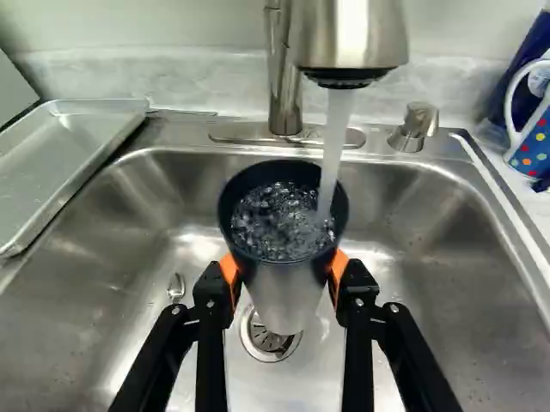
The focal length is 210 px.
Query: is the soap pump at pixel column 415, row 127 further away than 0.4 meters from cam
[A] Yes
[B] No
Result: B
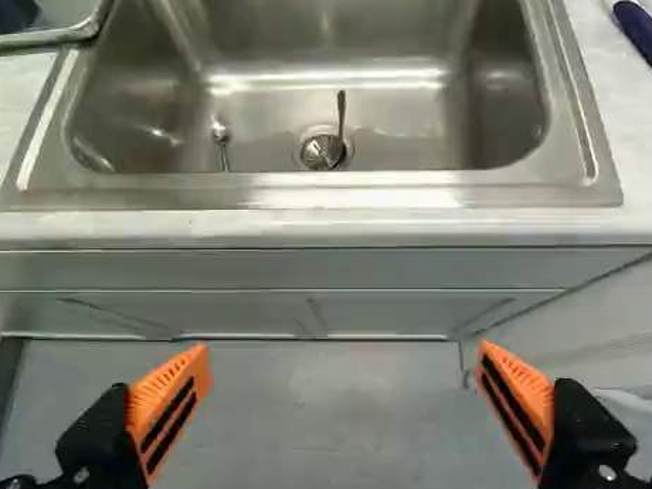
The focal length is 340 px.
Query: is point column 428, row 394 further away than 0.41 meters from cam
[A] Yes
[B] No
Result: A
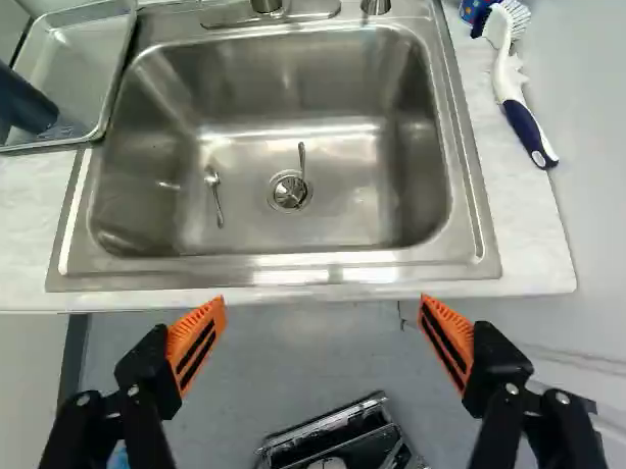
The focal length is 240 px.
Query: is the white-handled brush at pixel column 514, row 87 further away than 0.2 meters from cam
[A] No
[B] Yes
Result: B
